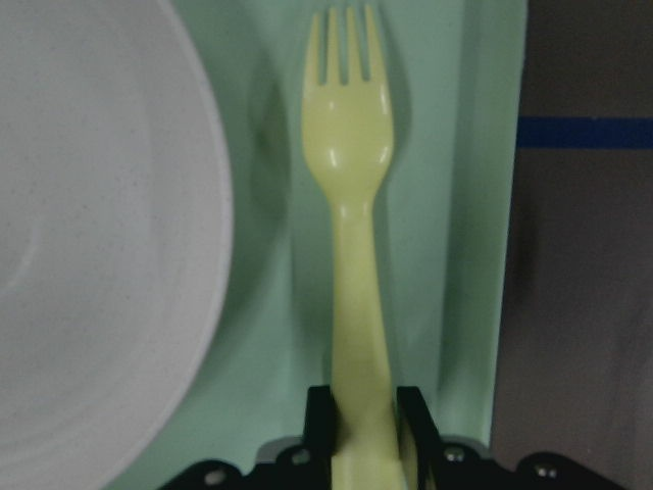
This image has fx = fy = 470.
Estimate the distance between the camera and the fork near <347, 163>. ~13.8 cm
how much do we shift the wrist sideways to center the fingers on the fork near <347, 163> left: 0.6 cm
Along the gripper frame's vertical axis, how far is the fork near <347, 163> from where the gripper points? up: 8.4 cm
